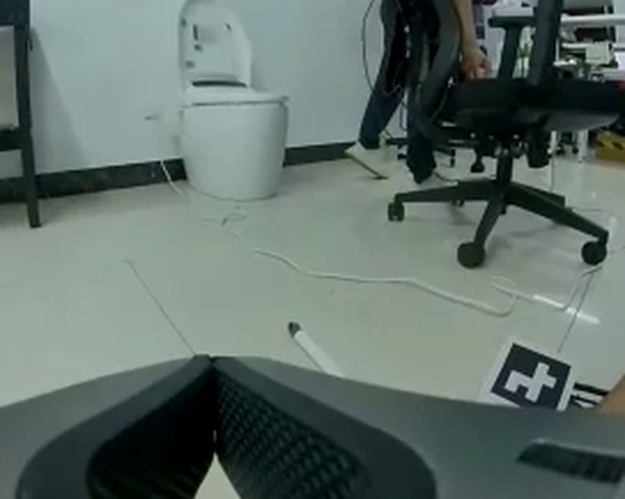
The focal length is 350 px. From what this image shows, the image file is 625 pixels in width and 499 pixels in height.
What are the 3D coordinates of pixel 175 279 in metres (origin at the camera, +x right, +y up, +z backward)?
(-0.308, -0.077, -0.762)

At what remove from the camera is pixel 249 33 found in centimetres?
176.0

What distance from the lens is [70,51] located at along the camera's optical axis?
1.15 metres

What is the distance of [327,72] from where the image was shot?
226.4 cm

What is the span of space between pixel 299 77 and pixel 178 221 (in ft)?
4.82

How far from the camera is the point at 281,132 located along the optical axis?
4.478 feet

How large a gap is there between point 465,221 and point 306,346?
2.941 feet

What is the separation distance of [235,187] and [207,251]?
0.56 meters

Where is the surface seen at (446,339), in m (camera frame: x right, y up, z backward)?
(0.237, -0.158, -0.632)

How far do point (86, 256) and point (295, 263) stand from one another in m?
0.57

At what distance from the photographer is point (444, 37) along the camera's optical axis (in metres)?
0.85

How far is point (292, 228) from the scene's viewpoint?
1133mm

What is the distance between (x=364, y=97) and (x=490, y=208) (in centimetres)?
191.9

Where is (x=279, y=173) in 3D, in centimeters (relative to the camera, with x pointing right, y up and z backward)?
(-13.6, 32.5, -147.9)

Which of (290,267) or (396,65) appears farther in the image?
(396,65)

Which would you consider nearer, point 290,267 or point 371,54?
point 290,267

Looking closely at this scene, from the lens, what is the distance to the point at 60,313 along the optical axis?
1.875 ft

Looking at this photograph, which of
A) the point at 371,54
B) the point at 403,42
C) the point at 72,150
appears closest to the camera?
the point at 403,42

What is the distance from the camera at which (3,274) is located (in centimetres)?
65.2

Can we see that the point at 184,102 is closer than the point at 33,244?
No

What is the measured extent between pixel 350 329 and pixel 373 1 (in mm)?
2759

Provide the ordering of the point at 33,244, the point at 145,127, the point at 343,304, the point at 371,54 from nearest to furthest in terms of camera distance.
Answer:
the point at 343,304 → the point at 33,244 → the point at 145,127 → the point at 371,54

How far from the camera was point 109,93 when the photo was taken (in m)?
1.35
